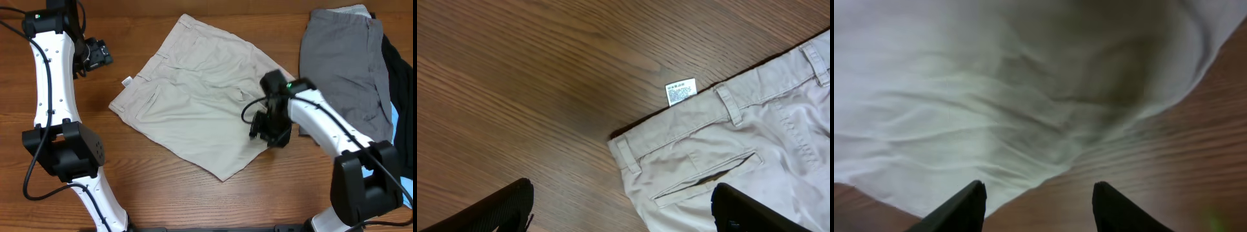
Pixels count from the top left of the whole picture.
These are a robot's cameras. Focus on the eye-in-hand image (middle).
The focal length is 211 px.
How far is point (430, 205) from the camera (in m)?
0.302
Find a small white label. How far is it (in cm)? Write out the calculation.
Position in the image: (681, 92)
Edges: (667, 96), (695, 87)
Size in pixels = √((695 - 667)² + (96 - 87)²) = 29 px
True size ≈ 3.7 cm
Distance from the camera = focal length · true size / size in pixels = 211 · 3.7 / 29 = 26.9 cm
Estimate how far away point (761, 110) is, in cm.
26.2
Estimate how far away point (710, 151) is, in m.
0.276
